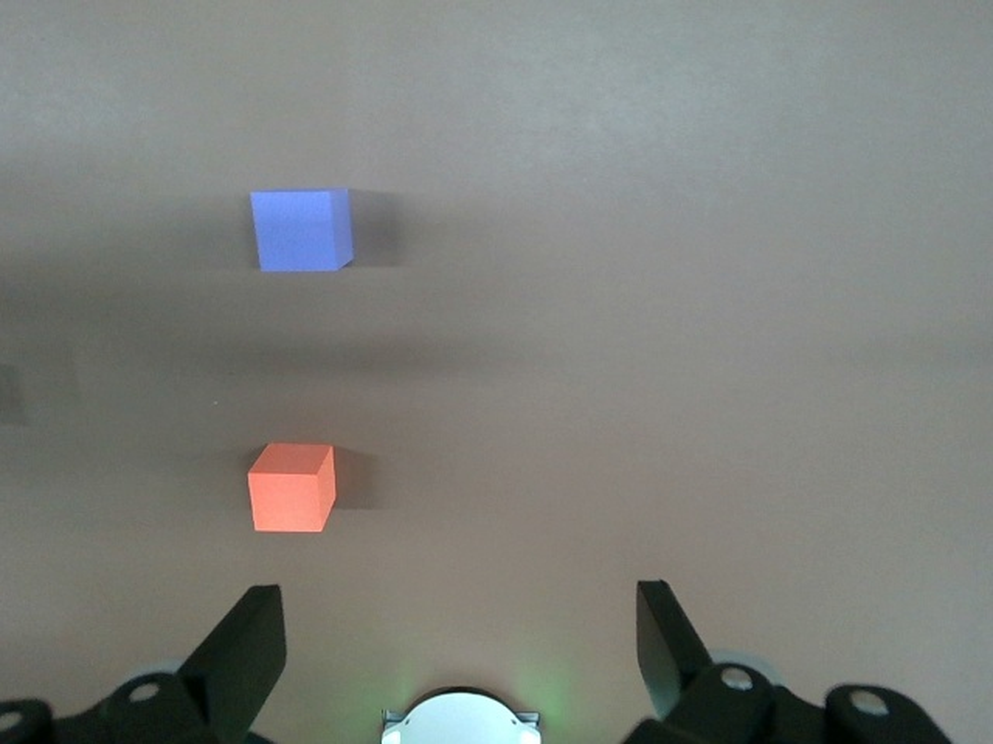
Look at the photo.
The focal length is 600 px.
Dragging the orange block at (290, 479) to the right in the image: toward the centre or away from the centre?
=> Toward the centre.
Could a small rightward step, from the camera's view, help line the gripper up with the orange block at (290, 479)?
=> No.
